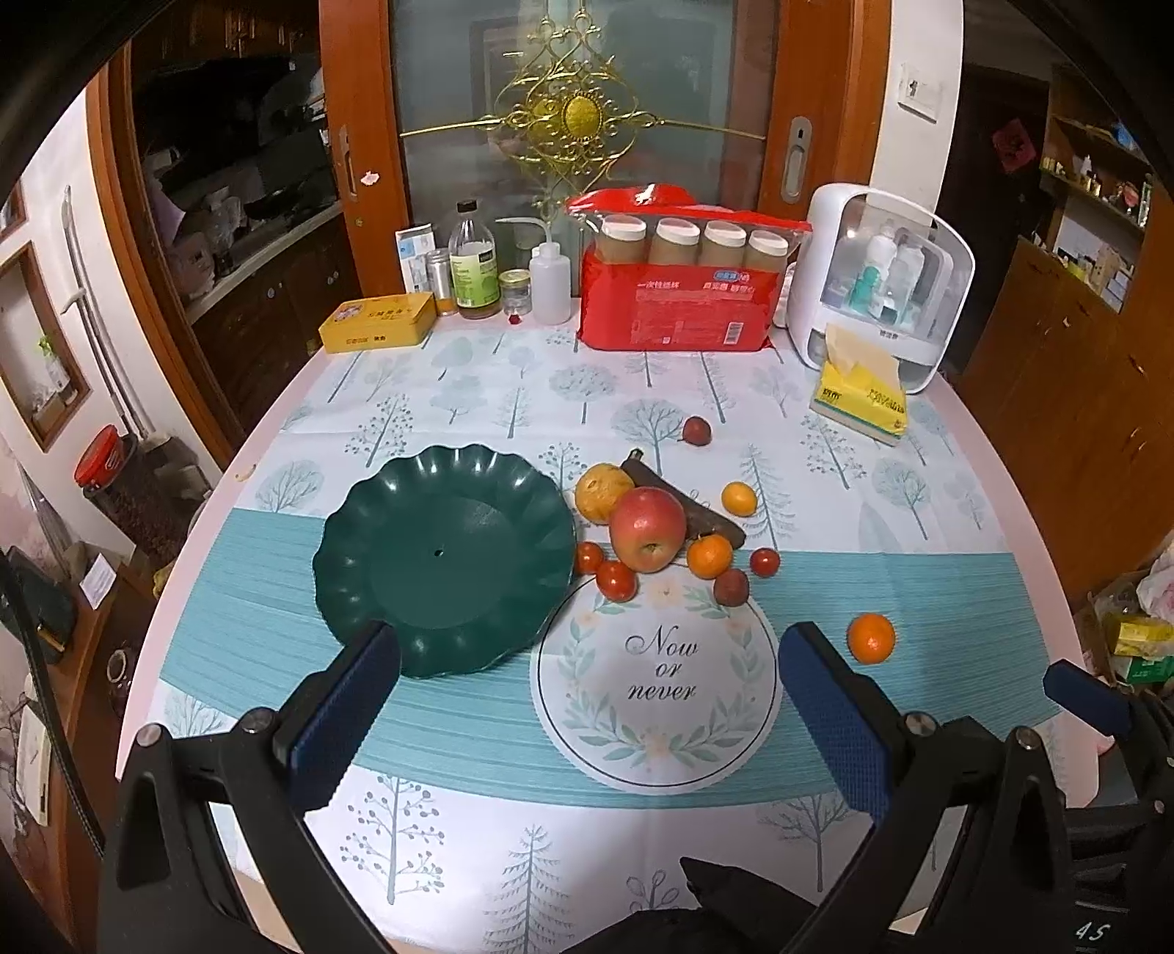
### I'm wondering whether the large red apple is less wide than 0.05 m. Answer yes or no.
no

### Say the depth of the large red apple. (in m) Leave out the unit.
0.352

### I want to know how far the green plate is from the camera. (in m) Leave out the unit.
0.398

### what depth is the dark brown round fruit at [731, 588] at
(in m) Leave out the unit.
0.353

